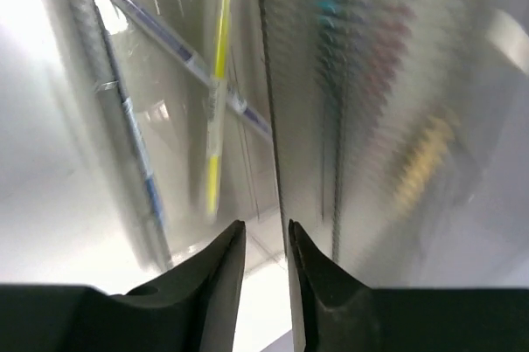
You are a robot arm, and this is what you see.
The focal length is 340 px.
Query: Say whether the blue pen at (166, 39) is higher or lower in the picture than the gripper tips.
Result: Higher
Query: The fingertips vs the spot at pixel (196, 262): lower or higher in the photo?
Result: Higher
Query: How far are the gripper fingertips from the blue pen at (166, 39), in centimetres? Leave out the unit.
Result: 11.9
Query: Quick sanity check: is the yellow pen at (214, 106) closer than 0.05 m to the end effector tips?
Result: Nope
